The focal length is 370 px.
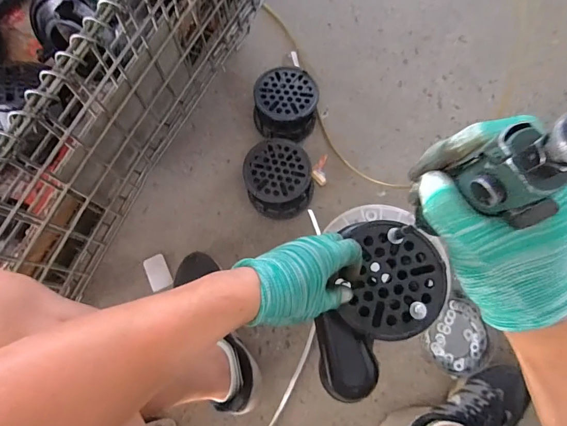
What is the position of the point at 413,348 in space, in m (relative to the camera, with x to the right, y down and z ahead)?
(0.247, 0.258, 0.703)

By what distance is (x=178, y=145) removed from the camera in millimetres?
794

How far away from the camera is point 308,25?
854 mm

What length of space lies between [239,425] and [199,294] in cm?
48.6

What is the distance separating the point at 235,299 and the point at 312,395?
1.533ft

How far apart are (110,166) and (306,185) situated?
365mm

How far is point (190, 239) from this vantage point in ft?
2.432

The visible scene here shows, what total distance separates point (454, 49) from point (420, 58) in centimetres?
8.2

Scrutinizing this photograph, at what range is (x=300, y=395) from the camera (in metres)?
0.678

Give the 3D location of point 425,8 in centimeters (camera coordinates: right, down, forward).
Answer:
(33.3, -47.8, 86.4)

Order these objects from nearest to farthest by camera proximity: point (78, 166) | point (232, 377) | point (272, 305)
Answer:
point (272, 305) < point (78, 166) < point (232, 377)

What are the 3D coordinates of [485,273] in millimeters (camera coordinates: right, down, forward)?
(128, 38, 233)

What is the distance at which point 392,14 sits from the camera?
866 mm

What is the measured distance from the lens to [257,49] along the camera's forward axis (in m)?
0.837

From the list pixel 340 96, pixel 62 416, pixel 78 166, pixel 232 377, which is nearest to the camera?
pixel 62 416

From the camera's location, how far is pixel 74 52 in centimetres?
38.0

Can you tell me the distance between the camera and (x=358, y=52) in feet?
2.784

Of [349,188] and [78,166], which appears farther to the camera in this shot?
[349,188]

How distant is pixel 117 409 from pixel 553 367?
278 mm

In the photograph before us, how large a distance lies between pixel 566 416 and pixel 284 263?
0.744 ft

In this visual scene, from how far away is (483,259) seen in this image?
229mm

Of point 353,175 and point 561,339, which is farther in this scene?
point 353,175

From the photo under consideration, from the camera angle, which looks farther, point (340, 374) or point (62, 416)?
point (340, 374)
